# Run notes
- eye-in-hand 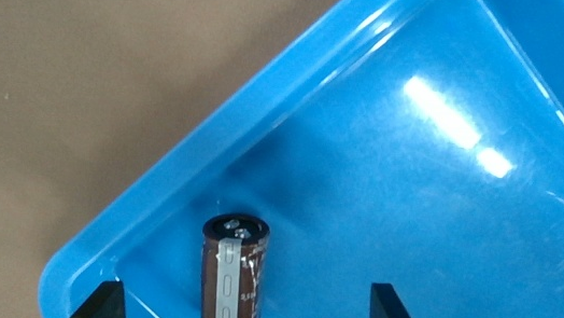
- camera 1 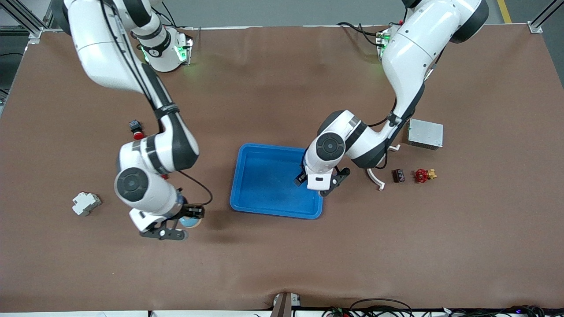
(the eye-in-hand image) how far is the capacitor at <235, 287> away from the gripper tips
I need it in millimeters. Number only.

14

